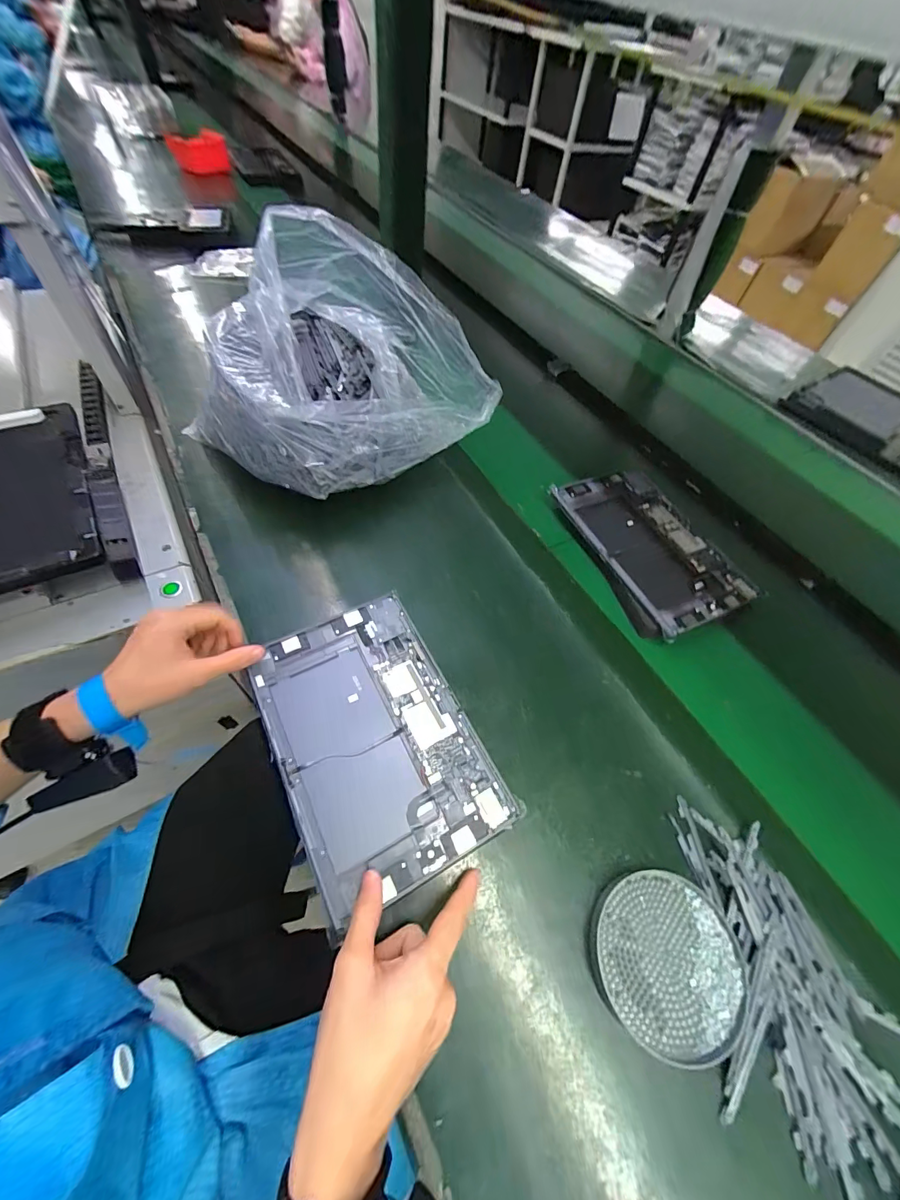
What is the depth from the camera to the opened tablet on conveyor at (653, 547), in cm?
56.7
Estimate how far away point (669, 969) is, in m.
0.328
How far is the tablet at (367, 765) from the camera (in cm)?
38.8
